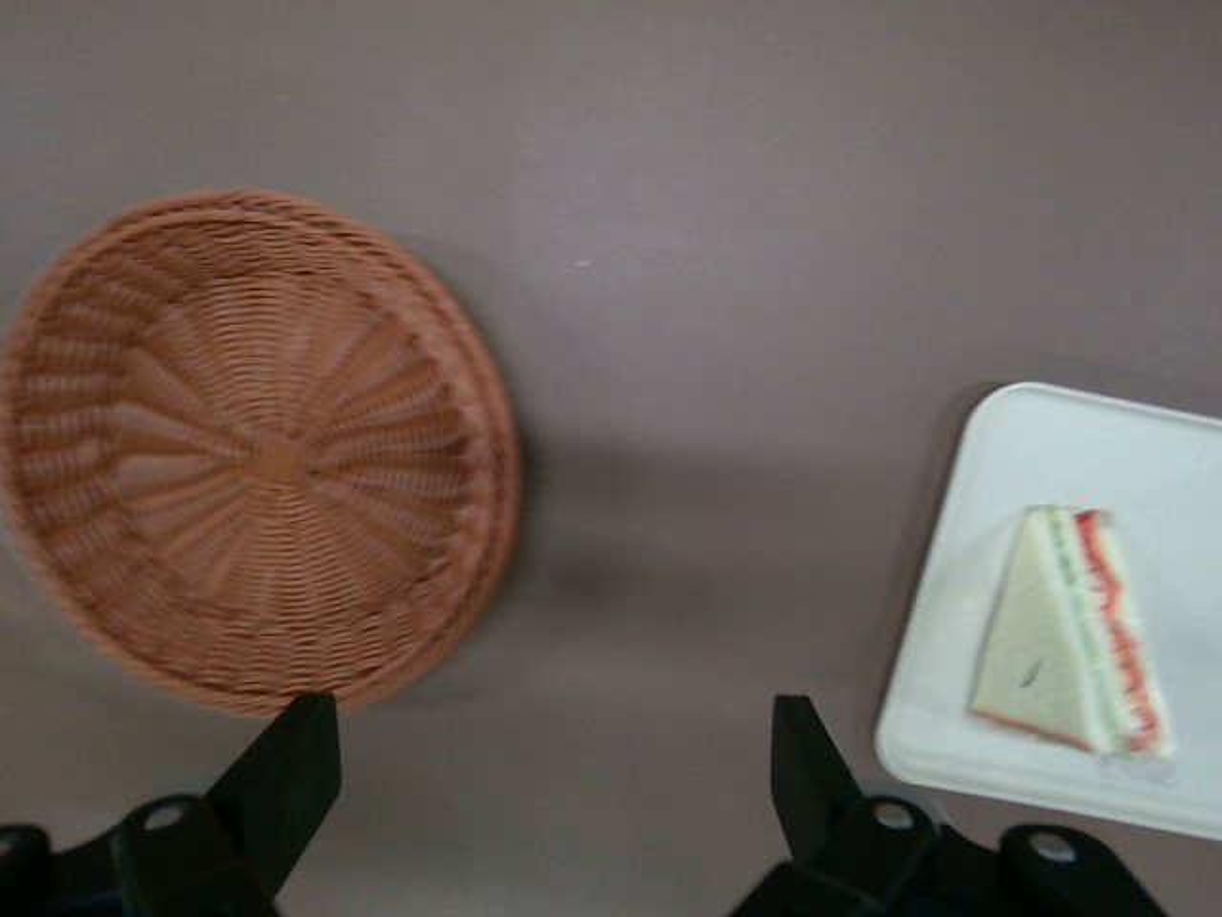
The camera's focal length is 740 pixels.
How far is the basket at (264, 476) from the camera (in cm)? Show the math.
Real size ~ 28.9 cm
Opposite edges: (259, 191), (259, 713)
Apparent size = 713 - 191 = 522 px
Depth = focal length * real size / apparent size = 740 * 28.9 / 522 = 41.0 cm
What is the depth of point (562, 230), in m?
0.428
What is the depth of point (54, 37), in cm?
41.3
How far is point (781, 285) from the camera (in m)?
0.433
